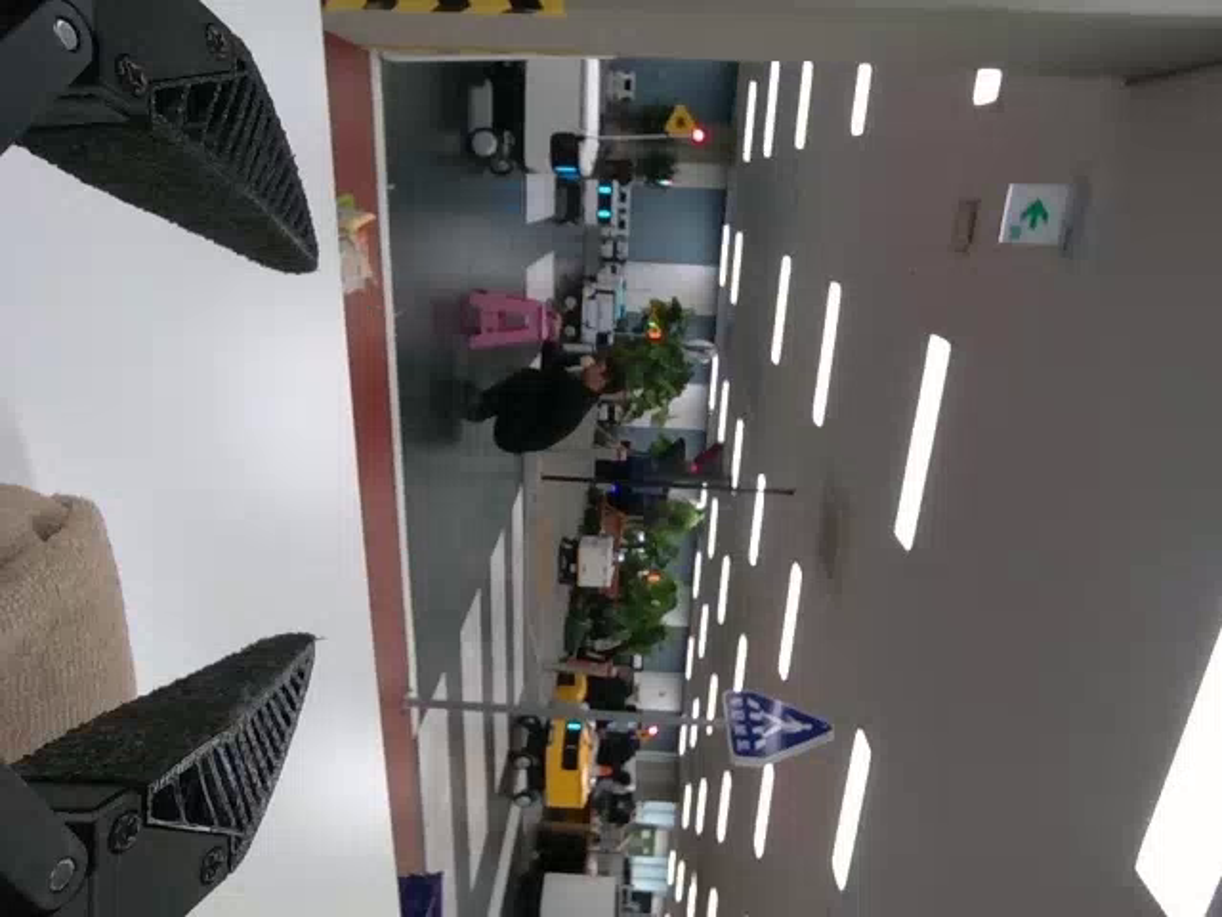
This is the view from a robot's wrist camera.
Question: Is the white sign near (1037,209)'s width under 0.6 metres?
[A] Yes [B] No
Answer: A

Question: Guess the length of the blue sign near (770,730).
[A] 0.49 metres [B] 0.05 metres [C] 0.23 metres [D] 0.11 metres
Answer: A

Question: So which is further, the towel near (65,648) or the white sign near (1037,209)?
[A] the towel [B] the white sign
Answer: B

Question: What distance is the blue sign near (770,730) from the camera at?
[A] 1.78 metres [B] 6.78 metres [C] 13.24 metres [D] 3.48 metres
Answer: D

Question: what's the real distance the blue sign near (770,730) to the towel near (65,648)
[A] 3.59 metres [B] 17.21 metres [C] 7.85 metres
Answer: A

